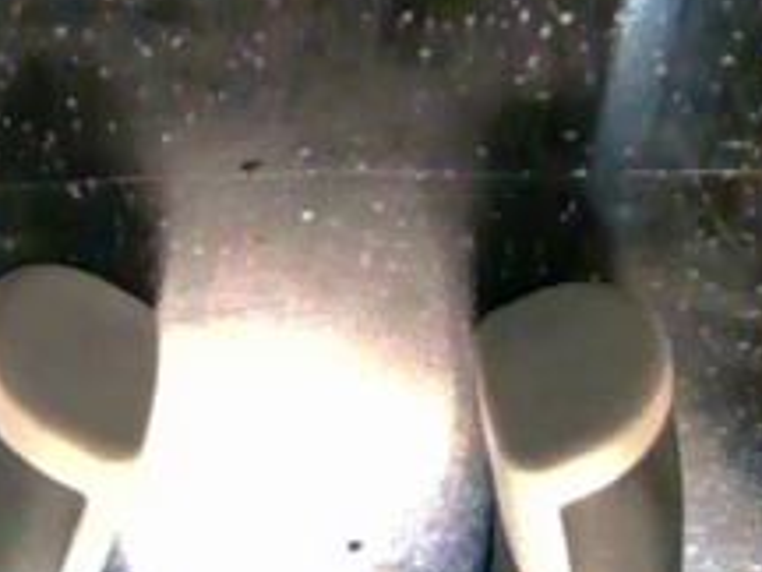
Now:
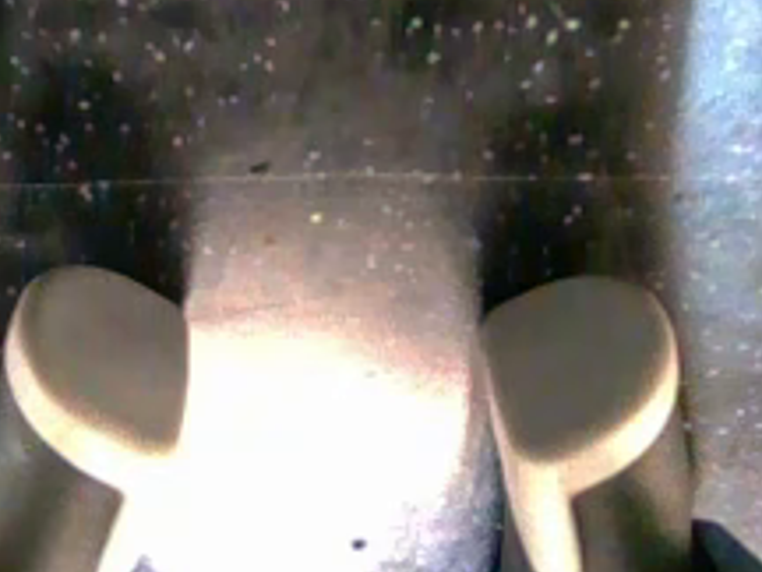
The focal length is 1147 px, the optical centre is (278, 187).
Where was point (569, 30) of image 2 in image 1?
[563, 23]
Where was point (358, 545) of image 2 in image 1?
[354, 547]
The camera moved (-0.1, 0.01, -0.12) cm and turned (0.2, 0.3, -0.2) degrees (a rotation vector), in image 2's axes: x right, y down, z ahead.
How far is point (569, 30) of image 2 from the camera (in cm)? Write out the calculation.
Same point in image 1: (563, 23)
Lens distortion: small
Without the rotation = (563, 23) rotated by (-0.2, -0.3, 0.2) degrees = (557, 28)
Parallax in x = 557 - 569 = -12 px
Pixels from centre = 557 - 278 = 279 px
Depth = (focal length * move right - pixels from centre * move ahead) / parallax = (1147 * (-0.1) - 279 * (-0.12)) / (-12) = (-114.7 - (-33.48)) / (-12) = -81.22 / (-12) = 6.8 cm
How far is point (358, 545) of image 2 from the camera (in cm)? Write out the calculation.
Same point in image 1: (354, 547)
Lens distortion: small
Without the rotation = (354, 547) rotated by (-0.2, -0.3, 0.2) degrees = (347, 552)
Parallax in x = 347 - 358 = -11 px
Pixels from centre = 347 - 278 = 69 px
Depth = (focal length * move right - pixels from centre * move ahead) / parallax = (1147 * (-0.1) - 69 * (-0.12)) / (-11) = (-114.7 - (-8.28)) / (-11) = -106.42 / (-11) = 9.7 cm
